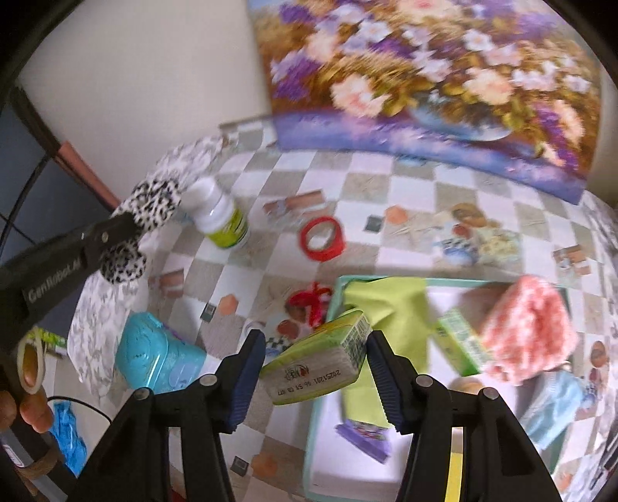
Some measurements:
**Question:** In this image, which is closer: the point at (x=370, y=188) or the point at (x=295, y=306)? Tell me briefly.
**Answer:** The point at (x=295, y=306), by the look of it.

**Question:** How far is the point at (x=504, y=338) from where the picture was taken, in centimetres? No need to be exact. Tell me briefly.
**Answer:** About 15 cm from the camera.

**Question:** What's the depth of the point at (x=419, y=233) in this frame, in centimetres? No need to be exact. Tell me briefly.
**Answer:** About 27 cm from the camera.

**Question:** Are the camera and the point at (x=483, y=316) separated by more than 45 cm?
**Answer:** No.

**Question:** Checking: how far is the point at (x=389, y=194) from my camera right now, in centimetres? No need to be exact. Tell me briefly.
**Answer:** 30 cm, roughly.

**Question:** Estimate how far from the lens the point at (x=224, y=162) is. Answer in centimetres. No need to be exact. Tell me briefly.
**Answer:** About 44 cm.

**Question:** What's the 3D distance the point at (x=419, y=233) to the point at (x=370, y=188), in centimetres? No need to be exact. Tell me briefly.
**Answer:** roughly 10 cm

**Question:** How far is the point at (x=389, y=194) from the point at (x=295, y=306), in centimetres? No need to be exact. Tell me briefly.
**Answer:** 19 cm or so.

